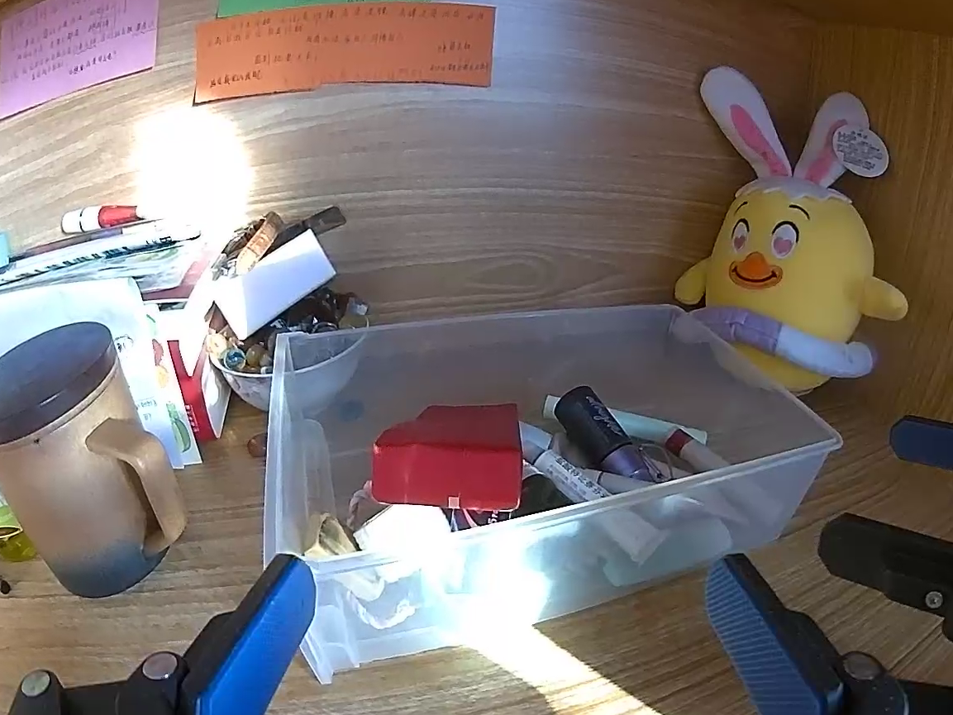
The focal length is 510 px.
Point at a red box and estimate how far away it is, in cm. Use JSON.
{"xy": [446, 464], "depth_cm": 18.1}
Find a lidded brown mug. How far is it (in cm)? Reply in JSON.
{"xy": [74, 456], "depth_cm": 14.8}
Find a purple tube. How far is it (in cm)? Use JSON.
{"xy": [598, 423], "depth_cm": 26.8}
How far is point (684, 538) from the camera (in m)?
0.21
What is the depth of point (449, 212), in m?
0.35
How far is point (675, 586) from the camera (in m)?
0.23
